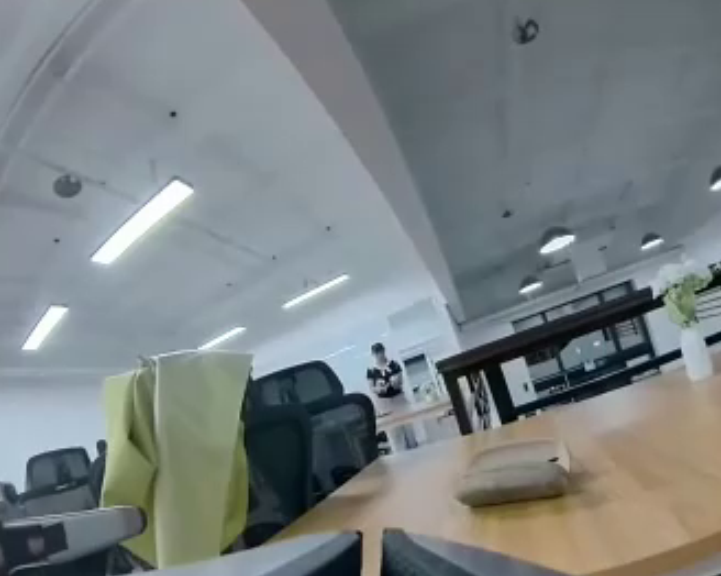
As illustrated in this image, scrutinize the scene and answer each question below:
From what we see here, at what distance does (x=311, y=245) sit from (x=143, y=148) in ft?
9.867

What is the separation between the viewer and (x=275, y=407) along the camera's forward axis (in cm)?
74.4

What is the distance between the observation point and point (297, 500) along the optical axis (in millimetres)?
723

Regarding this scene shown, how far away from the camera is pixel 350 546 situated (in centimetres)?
8.3

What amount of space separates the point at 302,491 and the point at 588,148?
5.510m

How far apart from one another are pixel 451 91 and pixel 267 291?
4421mm

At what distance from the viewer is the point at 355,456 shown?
44.65 inches

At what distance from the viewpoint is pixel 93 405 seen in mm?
4624

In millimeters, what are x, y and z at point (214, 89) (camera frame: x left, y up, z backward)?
(1226, 1740, -2660)

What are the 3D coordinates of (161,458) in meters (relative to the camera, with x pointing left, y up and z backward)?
(0.364, -0.286, -0.494)

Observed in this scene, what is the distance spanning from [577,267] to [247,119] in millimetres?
6062

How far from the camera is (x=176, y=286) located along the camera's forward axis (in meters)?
5.100

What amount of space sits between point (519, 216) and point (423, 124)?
9.821ft

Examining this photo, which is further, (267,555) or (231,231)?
(231,231)

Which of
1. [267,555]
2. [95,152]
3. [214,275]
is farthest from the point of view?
[214,275]

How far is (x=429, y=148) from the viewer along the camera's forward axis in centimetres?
387.4

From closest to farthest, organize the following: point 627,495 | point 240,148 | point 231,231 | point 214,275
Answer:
point 627,495 → point 240,148 → point 231,231 → point 214,275

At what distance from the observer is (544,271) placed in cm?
615.7

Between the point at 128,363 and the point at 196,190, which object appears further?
the point at 128,363

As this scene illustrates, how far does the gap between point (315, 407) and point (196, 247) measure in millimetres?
4097

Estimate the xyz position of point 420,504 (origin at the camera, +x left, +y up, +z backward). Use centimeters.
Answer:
(-10.6, -37.4, -49.1)

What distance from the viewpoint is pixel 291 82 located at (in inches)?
113.10

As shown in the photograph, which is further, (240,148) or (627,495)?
(240,148)
